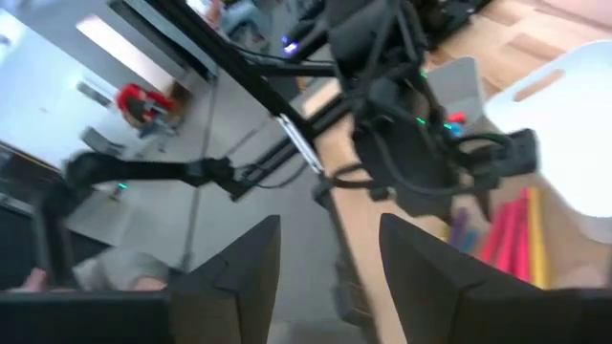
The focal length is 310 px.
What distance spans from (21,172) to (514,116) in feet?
18.698

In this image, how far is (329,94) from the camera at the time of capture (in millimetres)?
813

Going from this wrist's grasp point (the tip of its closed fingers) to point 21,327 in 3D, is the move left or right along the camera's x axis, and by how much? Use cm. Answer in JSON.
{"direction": "left", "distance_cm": 4.2}

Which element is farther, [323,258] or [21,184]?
[21,184]

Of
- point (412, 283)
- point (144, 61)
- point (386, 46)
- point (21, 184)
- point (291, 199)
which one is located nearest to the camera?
point (412, 283)

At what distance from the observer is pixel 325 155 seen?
702mm

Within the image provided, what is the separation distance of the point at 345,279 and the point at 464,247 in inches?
6.76

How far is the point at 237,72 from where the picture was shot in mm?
622

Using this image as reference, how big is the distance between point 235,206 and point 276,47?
5.696ft

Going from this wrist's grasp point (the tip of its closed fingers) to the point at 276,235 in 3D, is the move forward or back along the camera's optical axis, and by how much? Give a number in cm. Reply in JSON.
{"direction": "back", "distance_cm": 2.1}

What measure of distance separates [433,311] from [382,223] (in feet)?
0.116

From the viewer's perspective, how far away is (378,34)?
0.885 ft

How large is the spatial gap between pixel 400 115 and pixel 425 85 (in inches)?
3.33

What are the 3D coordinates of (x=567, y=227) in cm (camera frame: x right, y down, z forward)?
(29.2, 6.0, 33.8)

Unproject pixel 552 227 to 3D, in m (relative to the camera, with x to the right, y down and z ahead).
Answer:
(0.282, 0.061, 0.347)

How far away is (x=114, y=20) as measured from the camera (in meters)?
4.748

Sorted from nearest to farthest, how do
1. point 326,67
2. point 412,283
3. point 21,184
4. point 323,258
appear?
point 412,283, point 326,67, point 323,258, point 21,184

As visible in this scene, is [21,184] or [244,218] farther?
[21,184]

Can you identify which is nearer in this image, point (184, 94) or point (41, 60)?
point (41, 60)

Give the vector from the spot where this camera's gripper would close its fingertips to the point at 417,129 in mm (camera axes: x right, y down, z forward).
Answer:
(78, -53, 130)

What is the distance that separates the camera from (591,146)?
14.12 inches

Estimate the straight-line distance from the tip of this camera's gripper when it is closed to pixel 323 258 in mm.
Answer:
1627

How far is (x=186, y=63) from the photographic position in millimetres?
5328

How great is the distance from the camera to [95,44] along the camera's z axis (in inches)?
183.70

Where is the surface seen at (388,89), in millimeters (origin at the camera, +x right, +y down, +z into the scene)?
(70, -69, 254)

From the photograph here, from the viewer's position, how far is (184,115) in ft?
17.125

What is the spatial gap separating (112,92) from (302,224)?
4462 mm
